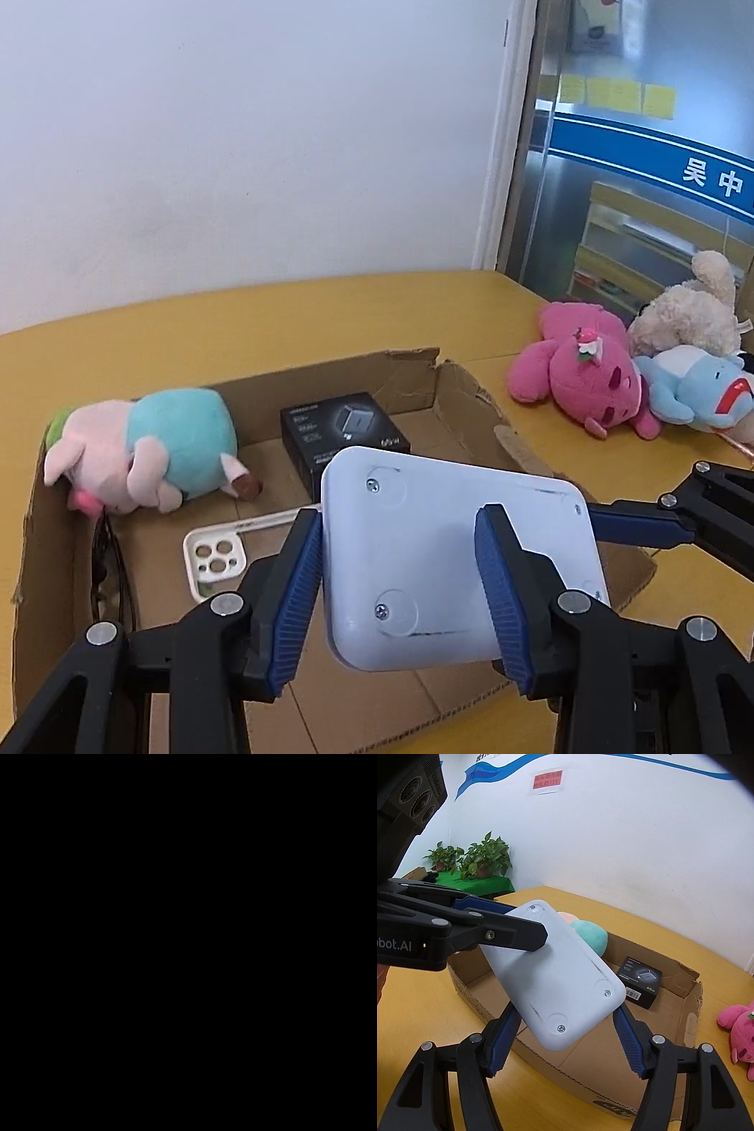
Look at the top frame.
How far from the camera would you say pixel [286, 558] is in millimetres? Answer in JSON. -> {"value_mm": 97}
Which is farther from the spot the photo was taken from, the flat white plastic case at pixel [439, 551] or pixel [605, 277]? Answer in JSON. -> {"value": "pixel [605, 277]"}
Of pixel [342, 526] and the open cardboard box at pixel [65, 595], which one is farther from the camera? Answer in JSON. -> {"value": "open cardboard box at pixel [65, 595]"}
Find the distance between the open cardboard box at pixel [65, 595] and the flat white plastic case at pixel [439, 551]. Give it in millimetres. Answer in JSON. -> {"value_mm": 341}
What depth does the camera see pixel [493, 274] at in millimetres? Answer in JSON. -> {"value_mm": 1083}
